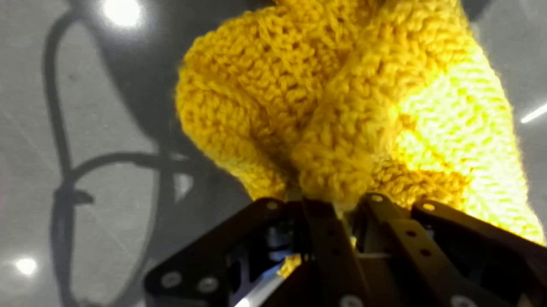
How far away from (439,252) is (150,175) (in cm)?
15.0

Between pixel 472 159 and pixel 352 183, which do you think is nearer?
pixel 352 183

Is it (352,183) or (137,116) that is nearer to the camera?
(352,183)

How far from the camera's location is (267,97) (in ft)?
0.48

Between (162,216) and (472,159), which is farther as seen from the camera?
(162,216)

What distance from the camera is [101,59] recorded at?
164 mm

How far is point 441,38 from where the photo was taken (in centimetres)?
13.6

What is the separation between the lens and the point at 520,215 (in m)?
0.16

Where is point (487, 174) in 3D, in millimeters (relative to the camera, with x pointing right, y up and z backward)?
(106, -10, -155)

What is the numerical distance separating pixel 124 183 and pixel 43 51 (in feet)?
0.26

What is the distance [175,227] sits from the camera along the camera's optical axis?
190 millimetres

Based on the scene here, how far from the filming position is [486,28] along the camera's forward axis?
0.18 metres

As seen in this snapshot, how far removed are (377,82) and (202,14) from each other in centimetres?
9.6

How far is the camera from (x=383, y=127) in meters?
0.13

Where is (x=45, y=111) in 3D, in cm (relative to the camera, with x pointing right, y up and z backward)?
(-12.2, 2.3, -16.7)

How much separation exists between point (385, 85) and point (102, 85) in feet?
0.47

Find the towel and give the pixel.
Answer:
(341,85)

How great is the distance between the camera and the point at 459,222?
0.364ft
